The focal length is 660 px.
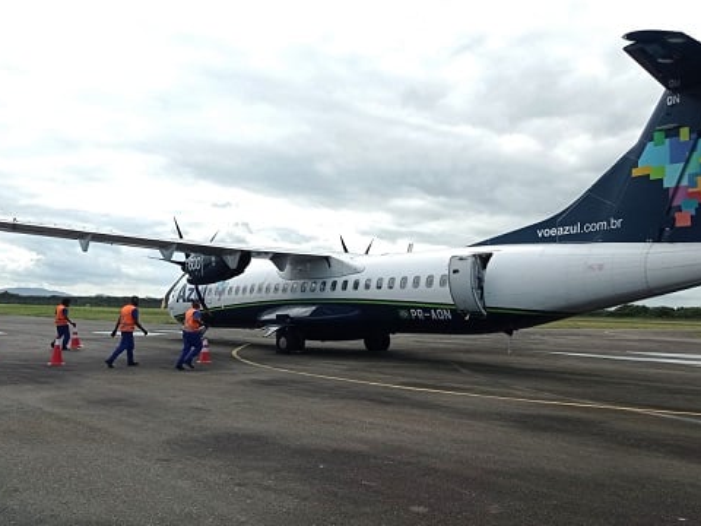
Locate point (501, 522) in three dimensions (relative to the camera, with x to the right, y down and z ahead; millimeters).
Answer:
(1094, 1877, 4757)

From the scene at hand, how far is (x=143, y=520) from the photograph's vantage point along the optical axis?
4.76 meters

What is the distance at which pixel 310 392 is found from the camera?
38.5ft

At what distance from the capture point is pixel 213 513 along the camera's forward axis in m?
4.91

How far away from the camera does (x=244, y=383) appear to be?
42.5ft

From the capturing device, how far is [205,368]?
15844mm

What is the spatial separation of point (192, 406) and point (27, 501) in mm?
4839

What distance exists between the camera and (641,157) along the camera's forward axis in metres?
13.9

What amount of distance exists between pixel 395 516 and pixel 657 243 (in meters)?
10.5

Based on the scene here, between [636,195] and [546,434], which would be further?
[636,195]

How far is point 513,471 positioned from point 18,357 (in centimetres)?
1574

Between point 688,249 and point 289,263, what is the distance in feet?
42.0

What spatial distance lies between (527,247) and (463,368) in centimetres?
342

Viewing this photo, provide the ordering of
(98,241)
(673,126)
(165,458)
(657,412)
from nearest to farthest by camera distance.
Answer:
(165,458), (657,412), (673,126), (98,241)

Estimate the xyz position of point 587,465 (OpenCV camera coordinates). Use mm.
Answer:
(2365, 2017, 6540)

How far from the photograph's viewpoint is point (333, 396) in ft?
36.7

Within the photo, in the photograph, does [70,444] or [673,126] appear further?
[673,126]

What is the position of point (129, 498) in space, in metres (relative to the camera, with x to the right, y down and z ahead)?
(-1.77, 1.89, 5.29)

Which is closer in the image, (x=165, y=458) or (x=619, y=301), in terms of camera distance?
(x=165, y=458)

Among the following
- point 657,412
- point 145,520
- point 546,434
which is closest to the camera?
point 145,520

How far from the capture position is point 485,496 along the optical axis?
5410 millimetres

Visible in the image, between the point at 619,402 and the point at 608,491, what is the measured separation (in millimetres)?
5932

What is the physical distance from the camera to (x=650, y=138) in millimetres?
13790
